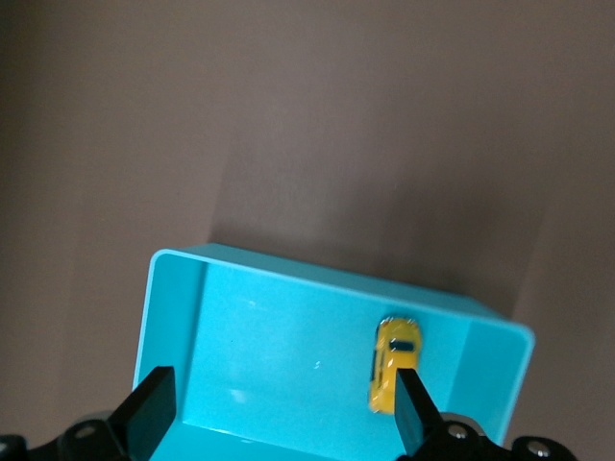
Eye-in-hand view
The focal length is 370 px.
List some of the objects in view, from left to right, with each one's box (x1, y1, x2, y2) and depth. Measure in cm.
- blue plastic bin: [135, 244, 533, 461], 41.9 cm
- yellow toy car: [369, 318, 422, 414], 37.6 cm

